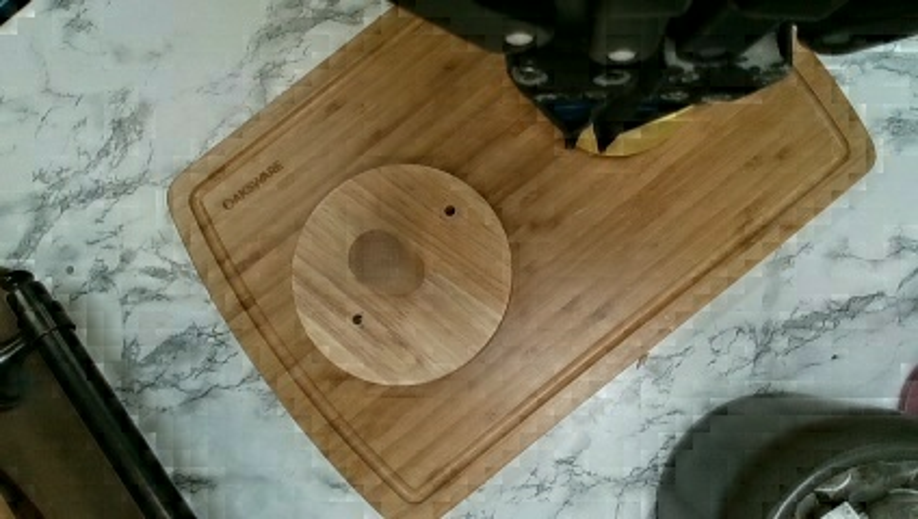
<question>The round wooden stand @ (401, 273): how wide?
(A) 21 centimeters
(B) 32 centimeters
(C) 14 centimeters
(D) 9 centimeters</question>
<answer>C</answer>
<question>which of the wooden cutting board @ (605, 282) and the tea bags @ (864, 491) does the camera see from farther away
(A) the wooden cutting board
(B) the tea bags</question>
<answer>A</answer>
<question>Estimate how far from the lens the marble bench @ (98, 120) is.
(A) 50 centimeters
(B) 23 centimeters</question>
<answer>A</answer>
